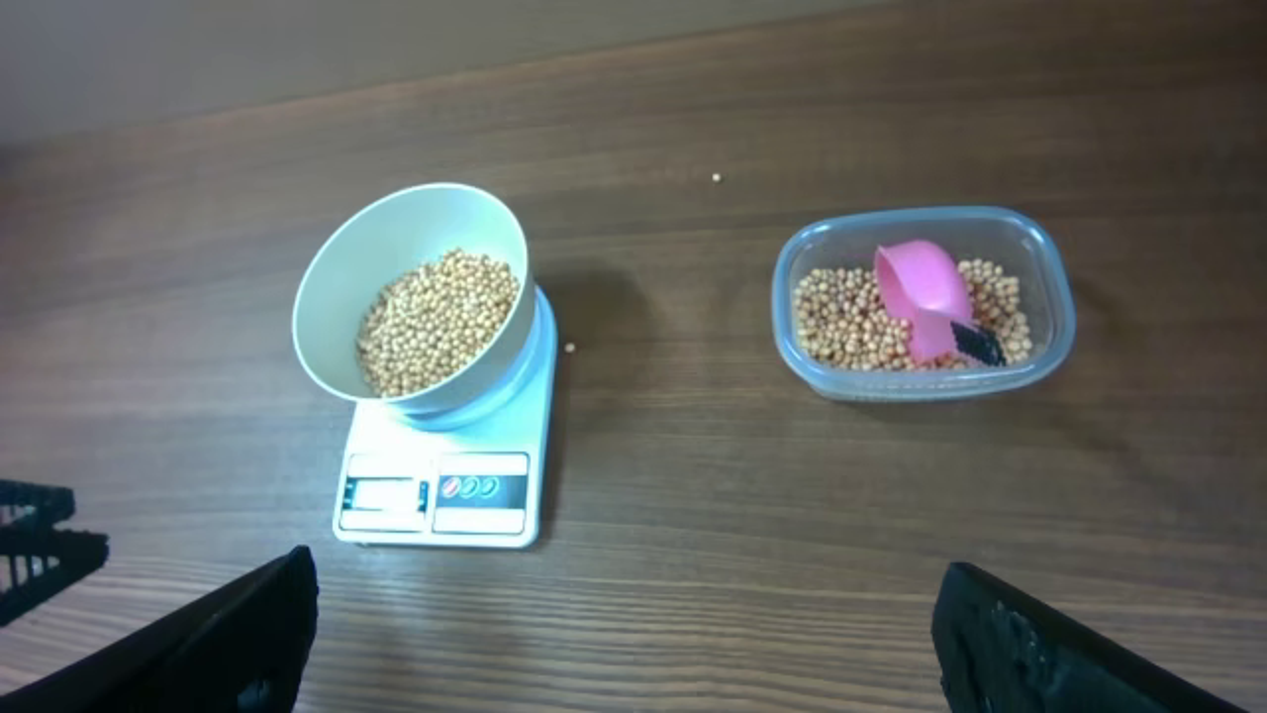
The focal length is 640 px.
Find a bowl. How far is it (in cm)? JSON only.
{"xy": [992, 234], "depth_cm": 38.9}
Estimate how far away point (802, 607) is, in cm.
37.9
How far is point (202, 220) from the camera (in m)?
0.660
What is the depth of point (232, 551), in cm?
47.9
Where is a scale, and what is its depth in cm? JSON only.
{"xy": [442, 476], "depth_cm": 44.6}
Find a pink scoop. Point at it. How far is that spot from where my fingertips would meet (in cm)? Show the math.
Where the fingertips would meet: at (625, 591), depth ~ 9.5 cm
Pink scoop: at (917, 274), depth ~ 35.7 cm
Forward = object depth - fingertip depth = 35.7 - 9.5 = 26.2 cm
Right of the fingertips ~ 16.2 cm
Down from the fingertips ~ -8.0 cm
Distance = sqrt(forward**2 + right**2 + down**2) = sqrt(26.2**2 + 16.2**2 + (-8.0)**2) = 31.8 cm
